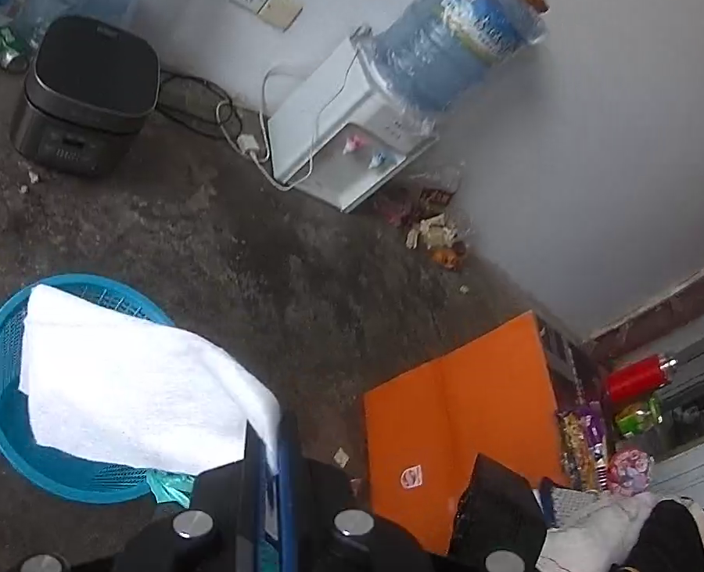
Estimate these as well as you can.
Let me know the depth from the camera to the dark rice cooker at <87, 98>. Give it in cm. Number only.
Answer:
62.9
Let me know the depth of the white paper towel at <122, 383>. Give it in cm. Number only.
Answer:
13.2
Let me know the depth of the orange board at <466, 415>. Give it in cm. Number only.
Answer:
82.7
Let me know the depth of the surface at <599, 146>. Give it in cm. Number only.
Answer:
151.5
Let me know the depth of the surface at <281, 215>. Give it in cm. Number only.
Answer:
114.5
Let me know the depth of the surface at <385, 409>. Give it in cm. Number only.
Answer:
98.7
